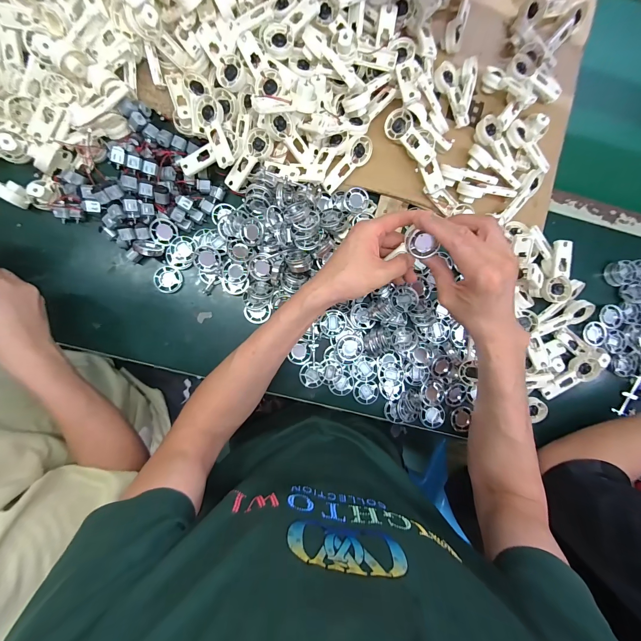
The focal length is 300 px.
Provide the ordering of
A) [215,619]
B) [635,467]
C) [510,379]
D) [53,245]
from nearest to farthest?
1. [215,619]
2. [510,379]
3. [635,467]
4. [53,245]

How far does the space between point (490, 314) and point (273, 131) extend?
0.36m

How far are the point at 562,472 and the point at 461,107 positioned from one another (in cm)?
54.0

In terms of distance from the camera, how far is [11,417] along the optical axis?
0.38 metres

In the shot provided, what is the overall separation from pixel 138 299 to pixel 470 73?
2.000ft

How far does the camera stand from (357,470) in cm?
41.6

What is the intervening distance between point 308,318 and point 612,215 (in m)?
0.57

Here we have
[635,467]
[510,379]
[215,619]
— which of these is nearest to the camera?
[215,619]

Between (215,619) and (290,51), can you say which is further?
(290,51)

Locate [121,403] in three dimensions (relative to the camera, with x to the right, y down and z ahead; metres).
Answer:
(-0.350, 0.147, 0.523)

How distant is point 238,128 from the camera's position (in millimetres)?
436

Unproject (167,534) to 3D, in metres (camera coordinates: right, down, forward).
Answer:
(-0.128, 0.178, 0.248)

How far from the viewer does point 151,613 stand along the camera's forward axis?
19.4 centimetres

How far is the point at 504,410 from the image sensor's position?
36.3cm

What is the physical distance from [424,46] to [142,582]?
0.69m

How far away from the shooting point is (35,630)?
0.19m

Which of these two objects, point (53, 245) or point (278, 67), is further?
point (53, 245)

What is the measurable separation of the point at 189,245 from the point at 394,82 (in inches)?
15.27

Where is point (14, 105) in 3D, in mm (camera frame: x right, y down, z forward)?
(-426, -299, 413)

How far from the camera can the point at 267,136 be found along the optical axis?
426 mm

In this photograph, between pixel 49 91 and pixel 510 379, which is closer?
pixel 510 379

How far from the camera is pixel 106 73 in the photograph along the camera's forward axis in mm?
426

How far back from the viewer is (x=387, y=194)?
0.47 meters
